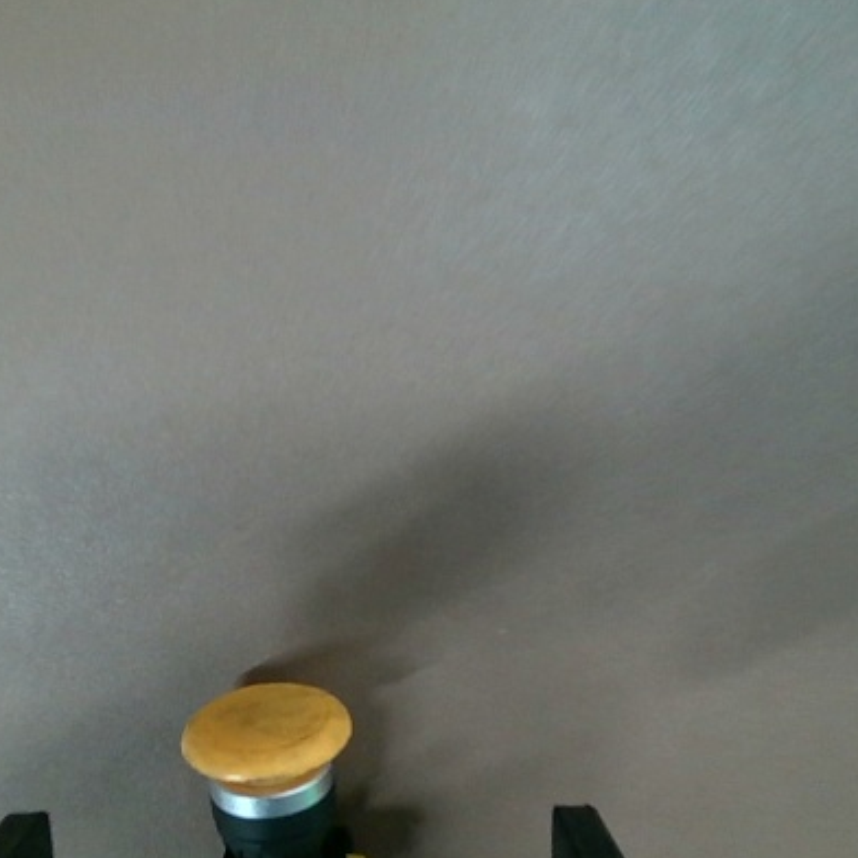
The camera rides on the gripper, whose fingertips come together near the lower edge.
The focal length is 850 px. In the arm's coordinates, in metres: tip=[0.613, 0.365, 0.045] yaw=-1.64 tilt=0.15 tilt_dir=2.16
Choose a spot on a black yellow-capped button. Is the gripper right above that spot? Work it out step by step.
Black yellow-capped button: at (265, 736)
Where the gripper would land: (322, 762)
Gap right in the picture ≈ -0.013 m
Gap up in the picture ≈ 0.004 m
Picture right, in the arm's axes = (cos(yaw), sin(yaw)) = (cos(-1.64), sin(-1.64)) = (-0.069, -0.998)
Picture up, in the arm's axes = (-sin(yaw), cos(yaw)) = (0.998, -0.069)
Move = gap right × picture right + gap up × picture up = -0.013 × (-0.069, -0.998) + 0.004 × (0.998, -0.069) = (0.005, 0.013) m
New position = tip + move = (0.613, 0.365) + (0.005, 0.013) = (0.618, 0.378) m
Length of the move = √(0.005² + 0.013²) = 0.014 m
Lined up (within 0.02 m)? 0.014 < 0.02, so yes
